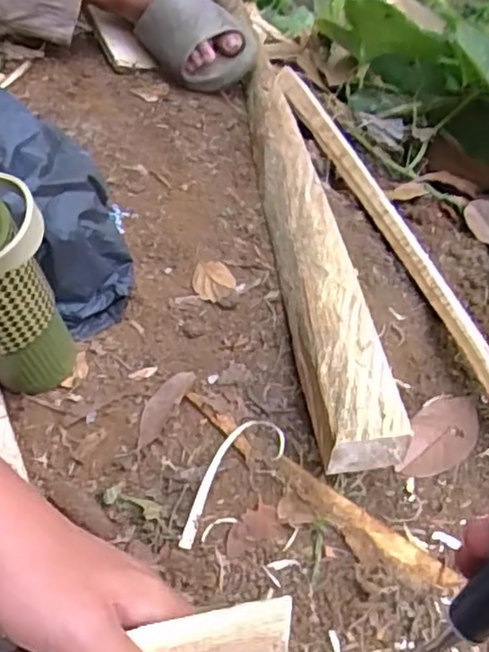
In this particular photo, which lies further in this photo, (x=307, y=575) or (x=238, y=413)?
(x=238, y=413)

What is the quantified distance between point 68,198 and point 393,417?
1.147 feet

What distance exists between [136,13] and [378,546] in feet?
2.624

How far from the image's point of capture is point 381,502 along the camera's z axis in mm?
528

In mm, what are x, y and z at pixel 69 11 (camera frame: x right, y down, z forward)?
(-240, -432, 898)

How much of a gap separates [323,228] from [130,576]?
42.9 centimetres

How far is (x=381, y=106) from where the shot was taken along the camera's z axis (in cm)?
92.5

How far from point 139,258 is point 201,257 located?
71 millimetres

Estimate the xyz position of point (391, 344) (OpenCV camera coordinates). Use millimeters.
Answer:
(142, 18, 621)

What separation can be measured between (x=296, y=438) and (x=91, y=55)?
0.751 metres

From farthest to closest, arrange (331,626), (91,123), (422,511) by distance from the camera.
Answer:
1. (91,123)
2. (422,511)
3. (331,626)

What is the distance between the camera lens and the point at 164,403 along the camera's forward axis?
1.944ft

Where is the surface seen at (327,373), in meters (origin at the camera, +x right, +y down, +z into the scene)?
(0.066, 0.038, 0.515)

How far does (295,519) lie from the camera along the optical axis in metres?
0.516

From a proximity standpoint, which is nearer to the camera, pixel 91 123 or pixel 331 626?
pixel 331 626

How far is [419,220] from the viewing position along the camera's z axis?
2.713 feet

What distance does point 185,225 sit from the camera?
74.4cm

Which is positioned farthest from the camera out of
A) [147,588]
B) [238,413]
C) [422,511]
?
[238,413]

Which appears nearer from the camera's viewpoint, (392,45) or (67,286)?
(67,286)

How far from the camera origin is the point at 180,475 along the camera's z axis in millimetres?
546

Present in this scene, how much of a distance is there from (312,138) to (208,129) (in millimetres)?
141

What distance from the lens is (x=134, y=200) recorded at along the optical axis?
77.7 cm

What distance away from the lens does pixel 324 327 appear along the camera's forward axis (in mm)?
549
